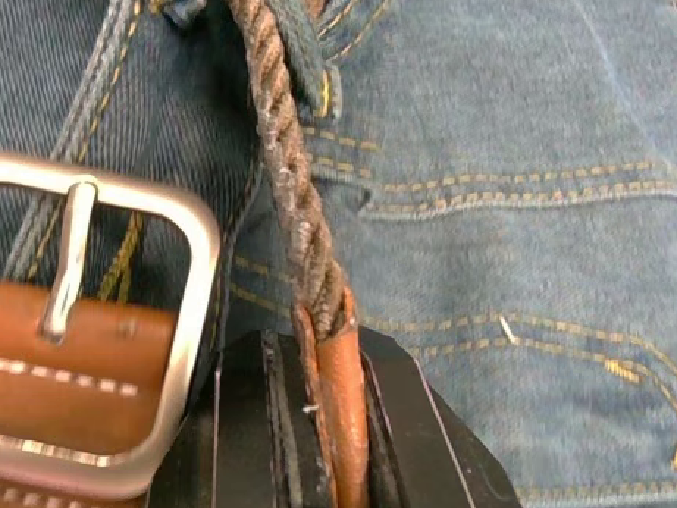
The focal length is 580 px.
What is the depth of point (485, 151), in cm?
12.7
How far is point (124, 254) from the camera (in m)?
0.095
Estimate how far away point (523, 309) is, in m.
0.116
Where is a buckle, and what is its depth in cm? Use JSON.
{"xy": [34, 463], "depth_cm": 7.7}
